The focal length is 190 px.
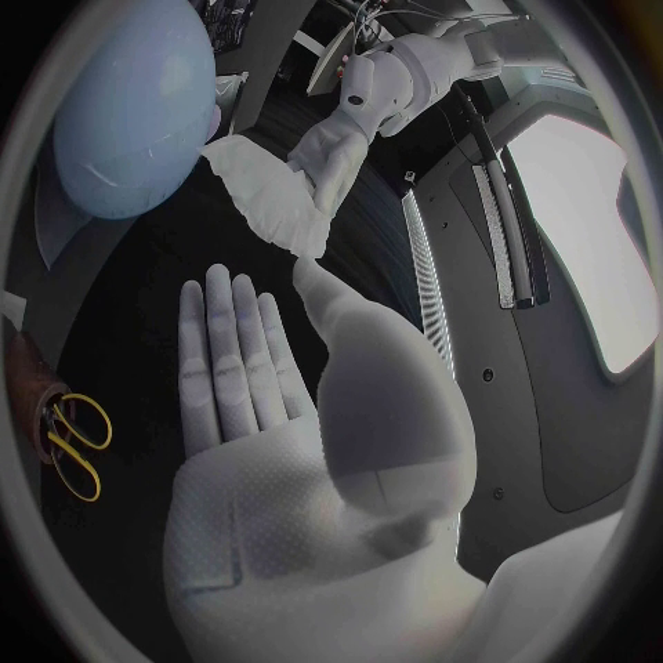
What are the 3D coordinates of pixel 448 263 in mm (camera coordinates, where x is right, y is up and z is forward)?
(1167, 525, 1510)

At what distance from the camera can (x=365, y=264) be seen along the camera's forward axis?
1246mm

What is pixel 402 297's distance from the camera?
4.736 feet

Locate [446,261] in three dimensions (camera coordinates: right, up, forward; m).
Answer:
(1.164, 0.540, 1.527)

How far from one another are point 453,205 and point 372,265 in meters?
1.294

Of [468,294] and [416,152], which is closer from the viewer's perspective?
[468,294]

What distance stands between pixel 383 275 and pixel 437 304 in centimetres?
60.8

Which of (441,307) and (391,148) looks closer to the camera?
(441,307)

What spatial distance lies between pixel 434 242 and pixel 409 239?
0.378 meters

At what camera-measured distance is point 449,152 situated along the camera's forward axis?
1.736 metres

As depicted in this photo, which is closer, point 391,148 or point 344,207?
point 344,207

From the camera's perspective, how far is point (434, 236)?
5.698 feet

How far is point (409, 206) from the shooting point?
2.248m

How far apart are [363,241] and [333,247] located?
0.386 metres

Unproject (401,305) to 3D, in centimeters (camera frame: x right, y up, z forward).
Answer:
(58.3, 15.9, 137.3)

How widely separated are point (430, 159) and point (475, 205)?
46.93 inches

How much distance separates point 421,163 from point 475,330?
7.043 feet

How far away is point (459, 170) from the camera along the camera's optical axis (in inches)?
60.94

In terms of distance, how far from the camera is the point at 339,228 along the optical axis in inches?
46.42

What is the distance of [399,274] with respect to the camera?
1.552 meters

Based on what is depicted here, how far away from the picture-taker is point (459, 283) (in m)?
1.359
